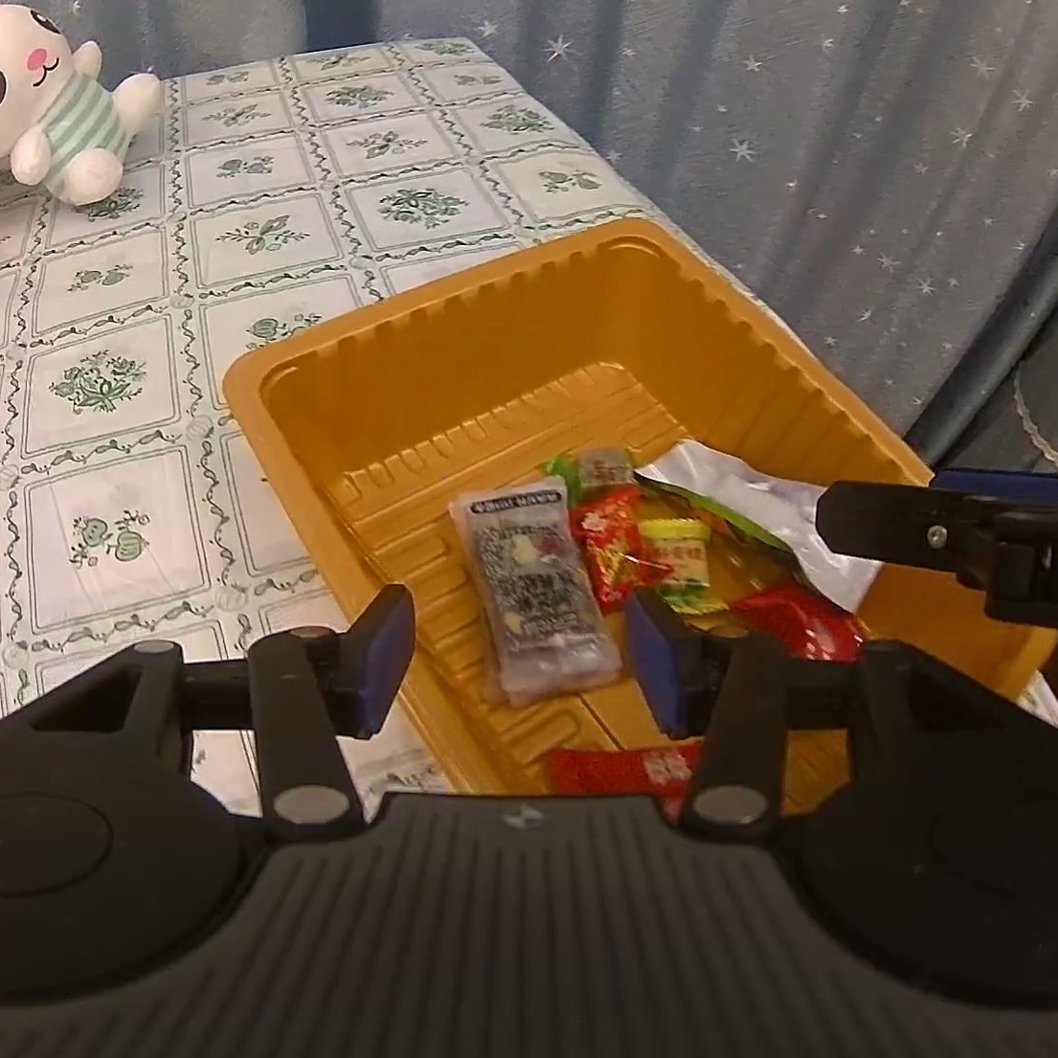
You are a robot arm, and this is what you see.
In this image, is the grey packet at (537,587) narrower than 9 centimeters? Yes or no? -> Yes
